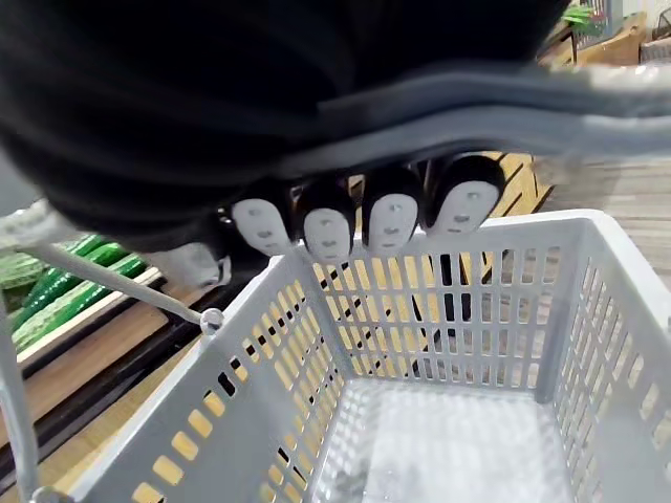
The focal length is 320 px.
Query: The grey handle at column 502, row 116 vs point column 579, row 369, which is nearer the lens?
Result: the grey handle at column 502, row 116
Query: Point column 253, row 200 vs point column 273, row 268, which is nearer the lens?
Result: point column 253, row 200
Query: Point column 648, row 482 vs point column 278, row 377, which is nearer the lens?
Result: point column 648, row 482
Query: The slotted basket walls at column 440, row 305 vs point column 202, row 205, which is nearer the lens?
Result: point column 202, row 205
